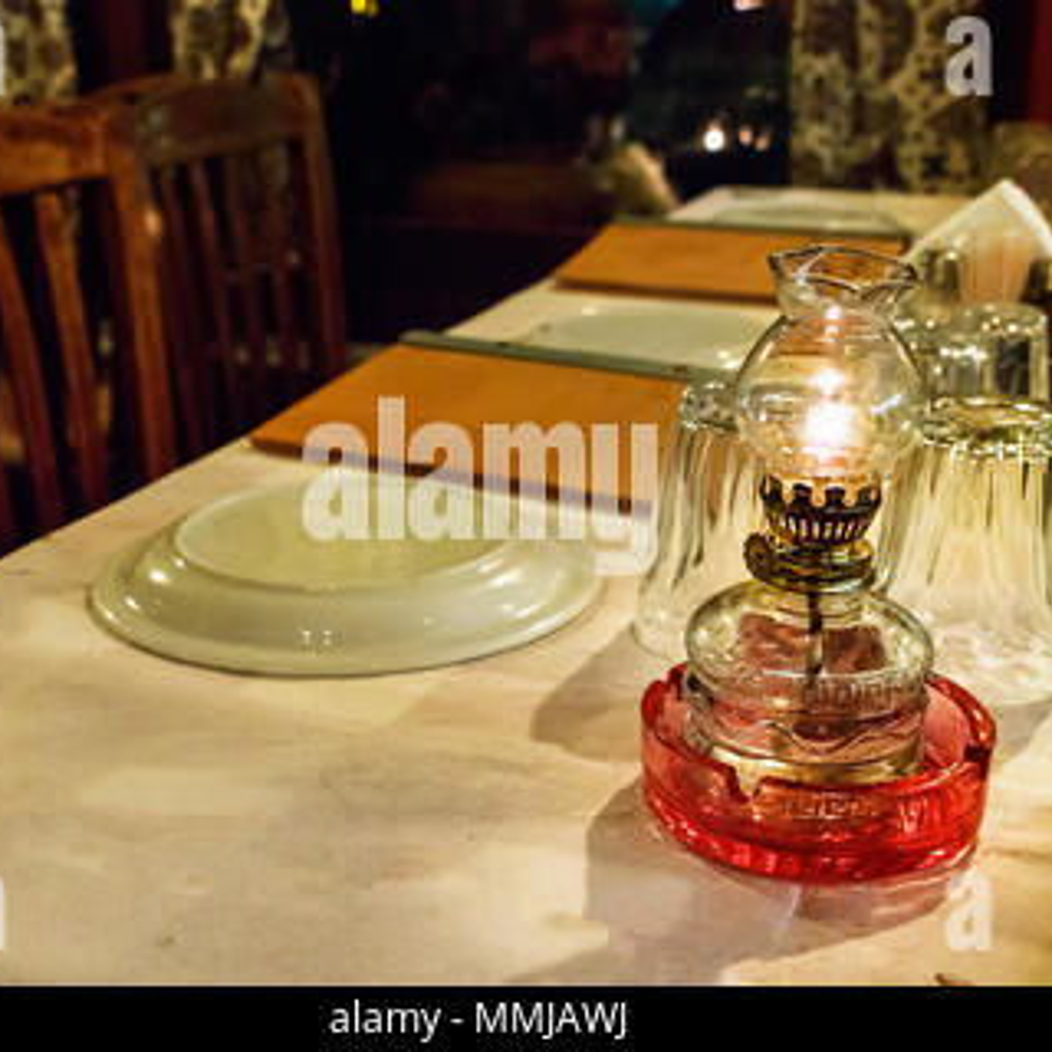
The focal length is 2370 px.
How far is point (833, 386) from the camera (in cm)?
75.3
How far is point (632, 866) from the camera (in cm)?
73.4
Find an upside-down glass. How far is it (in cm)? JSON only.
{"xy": [991, 547], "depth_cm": 85.9}
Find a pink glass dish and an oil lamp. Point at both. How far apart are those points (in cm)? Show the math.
Pink glass dish: pixel (823, 810), depth ~ 72.1 cm
Oil lamp: pixel (813, 629), depth ~ 74.2 cm
Offset in the image plane ~ 5.4 cm
Depth offset = 74.2 - 72.1 = 2.1 cm
Total distance = sqrt(offset in the image plane**2 + depth offset**2) = sqrt(5.4**2 + 2.1**2) = 5.8 cm
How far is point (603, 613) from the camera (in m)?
0.899
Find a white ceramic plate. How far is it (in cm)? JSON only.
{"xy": [333, 590], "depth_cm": 87.0}
